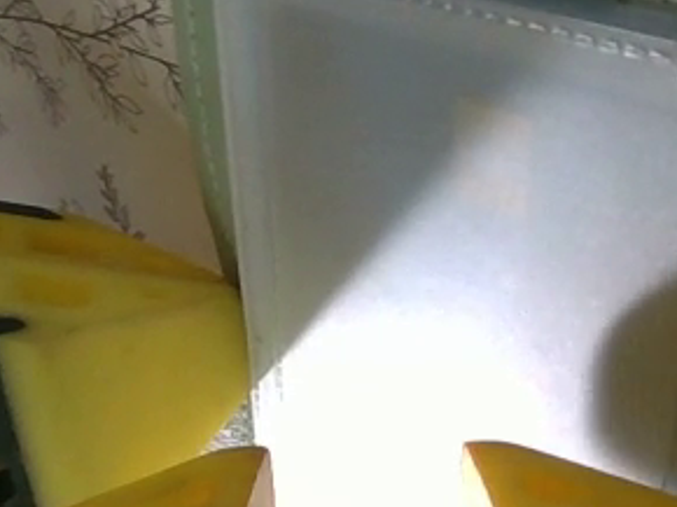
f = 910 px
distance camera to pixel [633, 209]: 7.9 centimeters
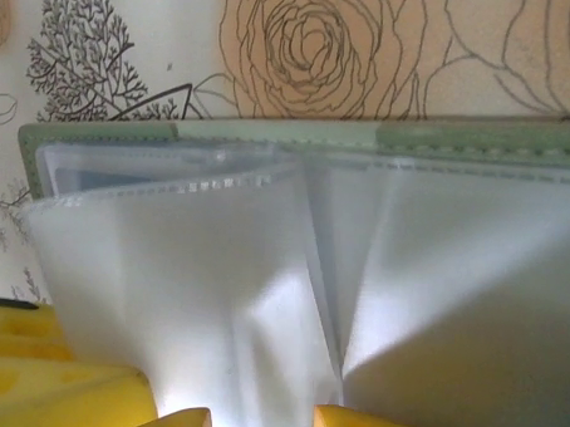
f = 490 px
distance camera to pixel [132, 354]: 9.3 centimeters
